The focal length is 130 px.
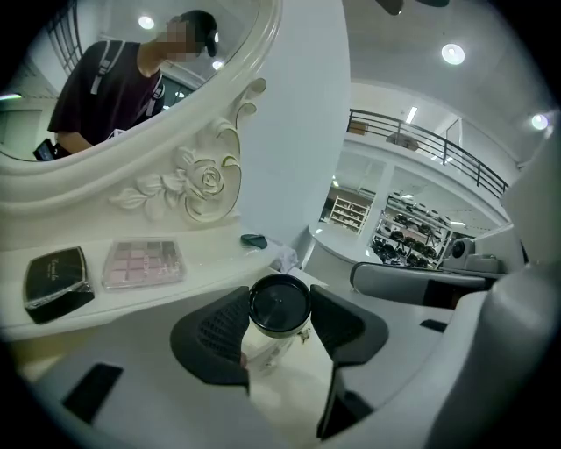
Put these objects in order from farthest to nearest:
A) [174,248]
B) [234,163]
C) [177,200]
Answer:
1. [234,163]
2. [177,200]
3. [174,248]

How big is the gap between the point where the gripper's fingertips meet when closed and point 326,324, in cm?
4.8

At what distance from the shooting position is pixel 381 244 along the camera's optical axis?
2.793 meters

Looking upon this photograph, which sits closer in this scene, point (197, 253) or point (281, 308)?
point (281, 308)

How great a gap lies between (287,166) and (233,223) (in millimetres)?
301

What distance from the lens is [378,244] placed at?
9.275 feet

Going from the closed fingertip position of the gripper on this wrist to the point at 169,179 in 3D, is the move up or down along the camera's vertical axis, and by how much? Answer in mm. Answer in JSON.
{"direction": "up", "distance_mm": 118}

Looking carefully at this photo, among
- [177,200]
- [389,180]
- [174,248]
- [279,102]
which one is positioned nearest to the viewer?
[174,248]

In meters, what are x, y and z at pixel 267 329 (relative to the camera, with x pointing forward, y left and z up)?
(0.076, 0.008, -0.072)

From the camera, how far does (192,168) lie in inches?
6.94

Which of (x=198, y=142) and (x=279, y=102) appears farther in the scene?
(x=279, y=102)

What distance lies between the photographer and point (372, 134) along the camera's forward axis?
8.593 feet

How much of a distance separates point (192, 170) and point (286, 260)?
0.270 m

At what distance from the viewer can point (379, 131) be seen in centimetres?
252.6

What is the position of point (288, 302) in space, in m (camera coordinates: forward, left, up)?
(0.088, -0.007, -0.057)

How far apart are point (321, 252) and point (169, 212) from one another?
86.0cm

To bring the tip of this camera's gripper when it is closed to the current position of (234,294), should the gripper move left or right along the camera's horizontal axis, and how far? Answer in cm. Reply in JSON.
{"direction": "left", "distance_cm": 3.7}

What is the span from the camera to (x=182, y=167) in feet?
0.550

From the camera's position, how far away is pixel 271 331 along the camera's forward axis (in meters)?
0.076

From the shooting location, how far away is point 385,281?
8.1 centimetres

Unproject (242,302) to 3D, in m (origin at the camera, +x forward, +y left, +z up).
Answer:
(0.077, 0.024, -0.051)

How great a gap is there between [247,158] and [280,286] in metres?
0.283

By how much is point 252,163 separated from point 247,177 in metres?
0.036

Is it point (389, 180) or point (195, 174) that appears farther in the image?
point (389, 180)

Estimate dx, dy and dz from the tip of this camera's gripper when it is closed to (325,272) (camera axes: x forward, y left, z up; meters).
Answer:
(0.765, -0.314, -0.292)

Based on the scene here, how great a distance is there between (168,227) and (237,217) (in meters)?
0.153

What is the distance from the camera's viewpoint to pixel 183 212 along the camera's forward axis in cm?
19.4
